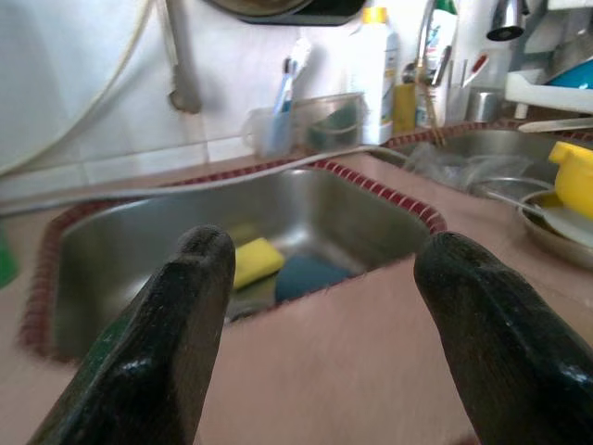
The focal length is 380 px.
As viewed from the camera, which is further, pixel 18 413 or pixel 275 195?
pixel 275 195

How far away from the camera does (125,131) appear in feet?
1.83

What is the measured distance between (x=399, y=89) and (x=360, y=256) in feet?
1.24

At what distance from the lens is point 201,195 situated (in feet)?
1.84

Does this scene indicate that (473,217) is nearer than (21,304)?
No

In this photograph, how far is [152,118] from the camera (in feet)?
1.87

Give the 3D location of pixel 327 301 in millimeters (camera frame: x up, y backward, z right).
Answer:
(-65, -300, 23)

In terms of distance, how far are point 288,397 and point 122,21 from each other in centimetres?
52.8

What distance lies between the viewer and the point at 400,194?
48.9cm

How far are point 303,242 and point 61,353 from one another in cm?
42.6

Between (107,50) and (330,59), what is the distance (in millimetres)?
369

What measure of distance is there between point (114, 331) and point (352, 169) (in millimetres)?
541

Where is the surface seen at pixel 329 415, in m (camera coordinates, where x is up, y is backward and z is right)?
(-0.110, -0.210, 0.017)

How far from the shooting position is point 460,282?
0.08 metres

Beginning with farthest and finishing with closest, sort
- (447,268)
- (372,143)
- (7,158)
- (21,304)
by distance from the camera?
(372,143) → (7,158) → (21,304) → (447,268)

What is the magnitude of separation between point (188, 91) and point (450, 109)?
555mm

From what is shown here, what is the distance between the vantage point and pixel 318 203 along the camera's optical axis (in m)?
0.63

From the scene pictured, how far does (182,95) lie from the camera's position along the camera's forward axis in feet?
1.68

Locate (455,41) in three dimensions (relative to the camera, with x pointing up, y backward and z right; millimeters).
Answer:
(390, -799, 338)

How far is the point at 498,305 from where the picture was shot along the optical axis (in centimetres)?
6.7

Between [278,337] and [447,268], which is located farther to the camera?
[278,337]

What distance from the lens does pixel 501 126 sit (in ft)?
2.67

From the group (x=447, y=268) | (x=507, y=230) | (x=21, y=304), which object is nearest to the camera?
(x=447, y=268)
